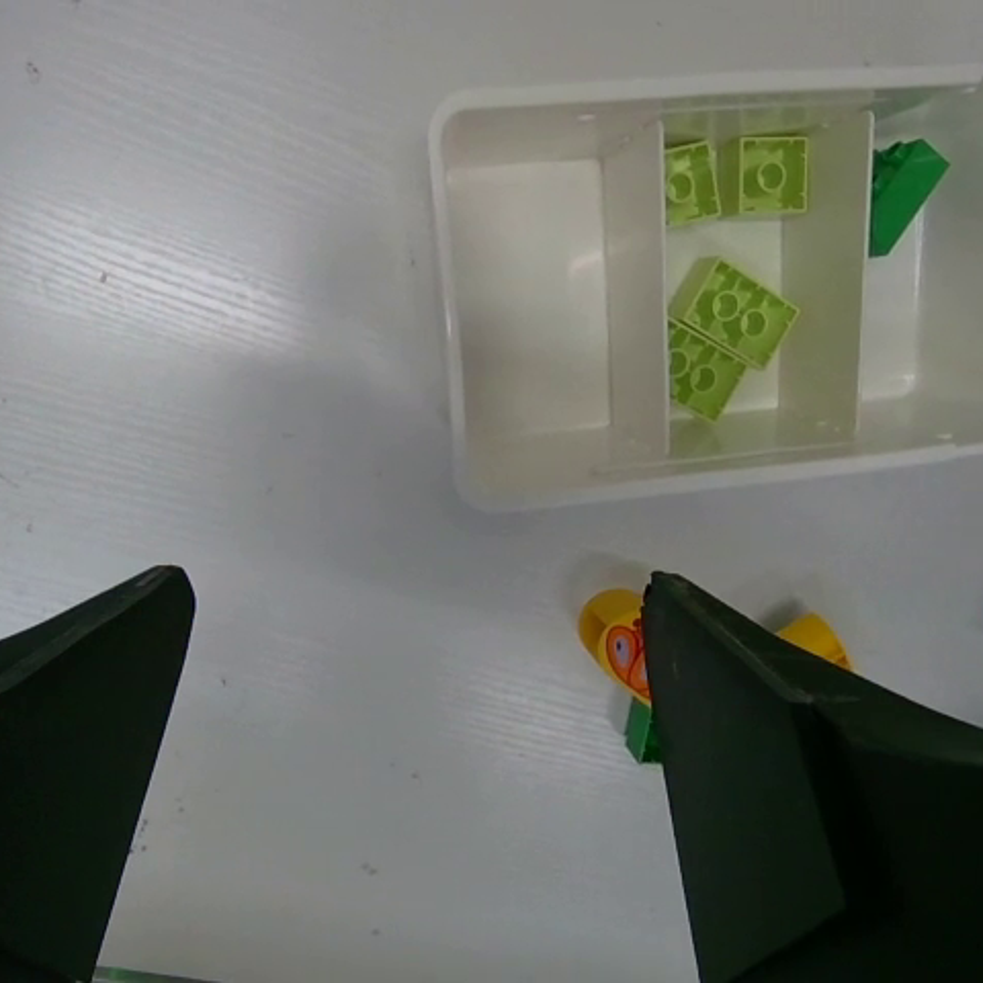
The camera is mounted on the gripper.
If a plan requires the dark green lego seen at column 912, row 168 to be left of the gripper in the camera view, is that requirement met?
No
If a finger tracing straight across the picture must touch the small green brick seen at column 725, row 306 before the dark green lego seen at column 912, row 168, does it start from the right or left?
Left
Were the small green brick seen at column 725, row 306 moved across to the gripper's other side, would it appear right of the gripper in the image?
No
